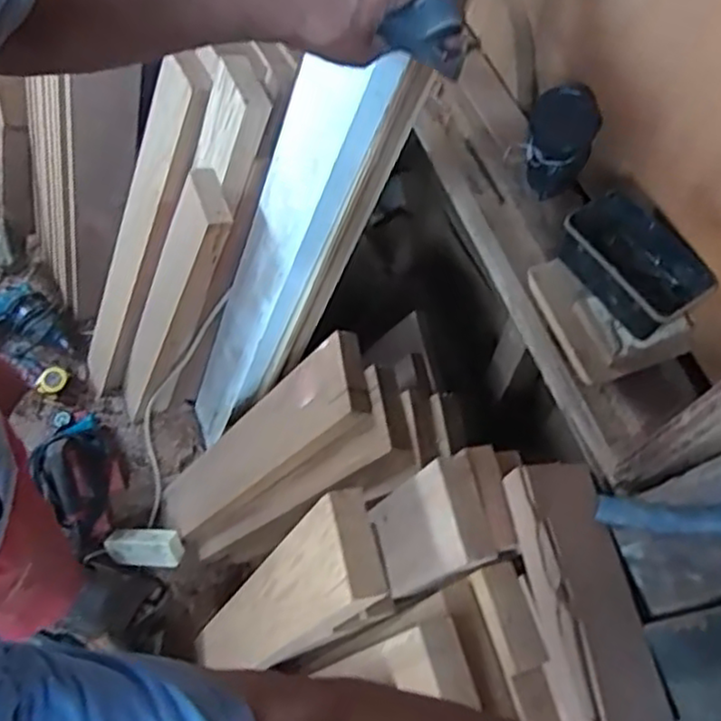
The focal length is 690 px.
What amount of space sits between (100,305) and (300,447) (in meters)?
0.632

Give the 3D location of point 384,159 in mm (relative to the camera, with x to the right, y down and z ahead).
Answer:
(28, -231, 799)

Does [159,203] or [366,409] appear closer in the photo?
[366,409]

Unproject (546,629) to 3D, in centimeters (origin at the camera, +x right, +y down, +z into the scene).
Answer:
(17.4, 25.1, 64.7)

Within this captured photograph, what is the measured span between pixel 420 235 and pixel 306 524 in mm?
646

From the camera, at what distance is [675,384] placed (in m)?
0.719

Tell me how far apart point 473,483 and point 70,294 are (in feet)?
3.646

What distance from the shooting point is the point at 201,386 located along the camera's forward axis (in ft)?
4.611

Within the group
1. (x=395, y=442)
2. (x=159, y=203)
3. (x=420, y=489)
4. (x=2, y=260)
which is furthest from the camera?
(x=2, y=260)

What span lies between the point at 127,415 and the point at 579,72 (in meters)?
1.060

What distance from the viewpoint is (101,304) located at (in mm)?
1390

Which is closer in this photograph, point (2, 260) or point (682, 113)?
point (682, 113)

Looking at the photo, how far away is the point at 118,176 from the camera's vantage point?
113.0 centimetres

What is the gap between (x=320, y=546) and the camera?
67.4cm

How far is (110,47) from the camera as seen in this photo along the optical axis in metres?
0.492

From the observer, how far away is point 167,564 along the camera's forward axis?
123.4cm

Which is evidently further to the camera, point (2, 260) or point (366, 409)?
point (2, 260)

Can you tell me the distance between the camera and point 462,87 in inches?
34.22

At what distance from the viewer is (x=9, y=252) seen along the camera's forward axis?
1.582m

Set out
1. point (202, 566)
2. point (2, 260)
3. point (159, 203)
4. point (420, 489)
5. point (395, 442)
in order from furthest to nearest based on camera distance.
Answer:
point (2, 260) > point (202, 566) > point (159, 203) > point (395, 442) > point (420, 489)

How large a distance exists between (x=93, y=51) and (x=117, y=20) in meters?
0.028

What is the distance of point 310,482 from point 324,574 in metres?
0.363

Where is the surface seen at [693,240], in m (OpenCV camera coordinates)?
(0.316, -0.114, 0.659)
